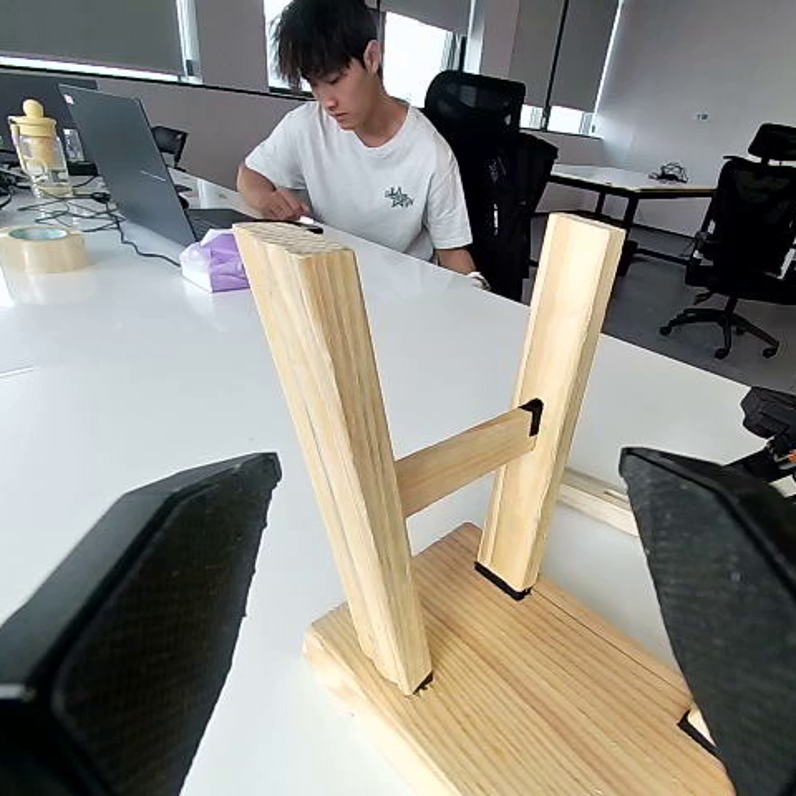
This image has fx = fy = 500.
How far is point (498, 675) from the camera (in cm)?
26.4
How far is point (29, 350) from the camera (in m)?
0.535
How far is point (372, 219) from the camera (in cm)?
120.1
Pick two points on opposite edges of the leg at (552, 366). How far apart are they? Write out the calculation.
True span ≈ 20.6 cm
Edge pixels: (499, 580), (589, 221)
Apparent span = sqrt((589 - 499)^2 + (580 - 221)^2) = 370 px
